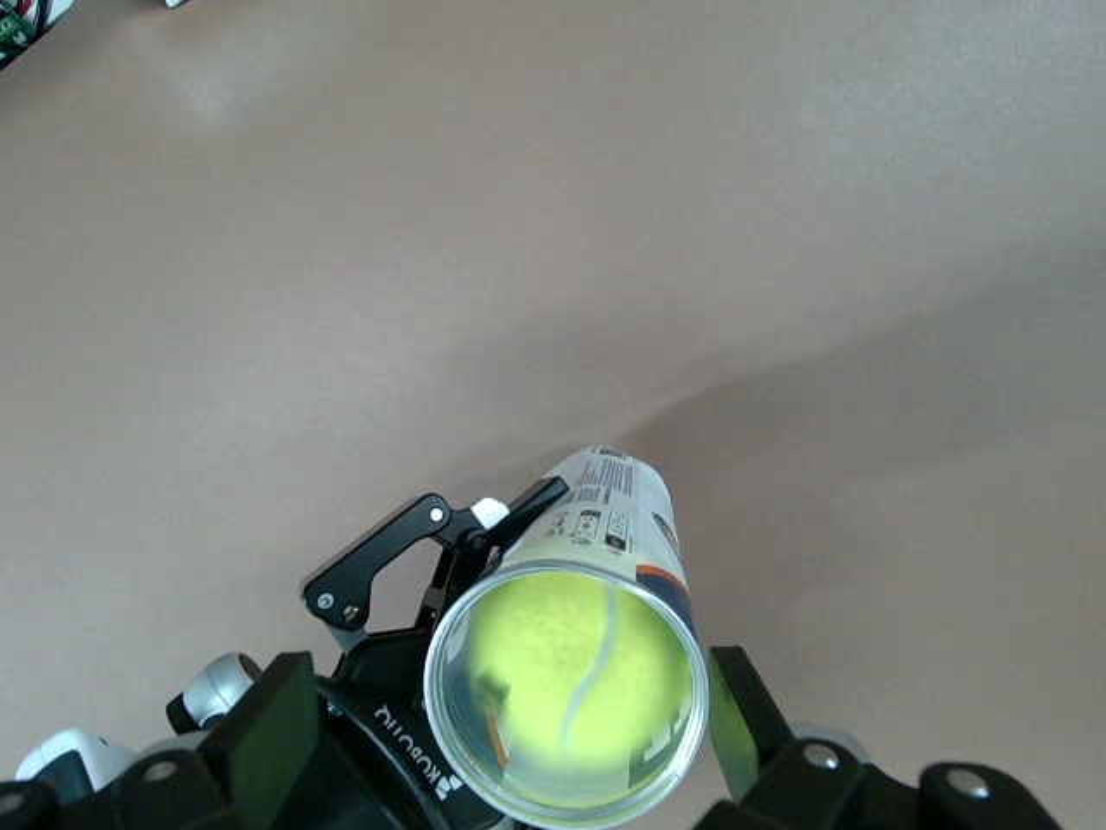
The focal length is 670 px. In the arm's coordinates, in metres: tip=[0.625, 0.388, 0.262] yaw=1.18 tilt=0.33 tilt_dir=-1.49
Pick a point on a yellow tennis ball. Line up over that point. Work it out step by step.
Yellow tennis ball: pixel (581, 683)
Where the gripper would land: (530, 631)
Error right in the picture: about 0.014 m
Error up in the picture: about -0.014 m
Picture right, in the arm's axes = (cos(yaw), sin(yaw)) = (cos(1.18), sin(1.18)) = (0.381, 0.925)
Picture up, in the arm's axes = (-sin(yaw), cos(yaw)) = (-0.925, 0.381)
Move = error right * picture right + error up * picture up = 0.014 * (0.381, 0.925) + (-0.014) * (-0.925, 0.381) = (0.018, 0.008) m
Goal = tip + move = (0.625, 0.388) + (0.018, 0.008) = (0.643, 0.396) m
Length of the move = sqrt(0.018^2 + 0.008^2) = 0.01970 m
Lined up already (within 0.02 m)? 0.01970 < 0.02, so yes
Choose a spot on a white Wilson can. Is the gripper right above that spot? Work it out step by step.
White Wilson can: pixel (629, 512)
Where the gripper would land: (530, 631)
Error right in the picture: about 0.018 m
Error up in the picture: about 0.016 m
Picture right, in the arm's axes = (cos(yaw), sin(yaw)) = (cos(1.18), sin(1.18)) = (0.381, 0.925)
Picture up, in the arm's axes = (-sin(yaw), cos(yaw)) = (-0.925, 0.381)
Move = error right * picture right + error up * picture up = 0.018 * (0.381, 0.925) + 0.016 * (-0.925, 0.381) = (-0.008, 0.023) m
Goal = tip + move = (0.625, 0.388) + (-0.008, 0.023) = (0.617, 0.411) m
Length of the move = sqrt((-0.008)^2 + 0.023^2) = 0.024 m
Lined up (within 0.02 m)? 0.024 >= 0.02, so no
